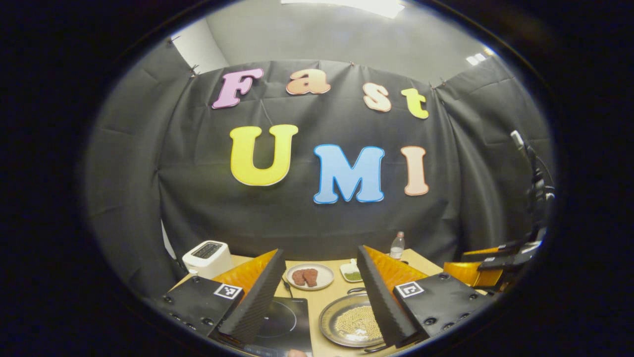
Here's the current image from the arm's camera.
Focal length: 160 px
* **the spot at 254,261 / the spot at 313,234 distance (cm):** 68.7
* **nearer the camera, the spot at 305,138 or the spot at 254,261:** spot at 254,261
* **true distance the spot at 303,242 to the spot at 404,267 (cm):** 73.5
* **the spot at 305,138 to the spot at 385,87 straight line (cm):** 65.9
* **the spot at 385,87 depth from viewpoint (cm):** 77.6
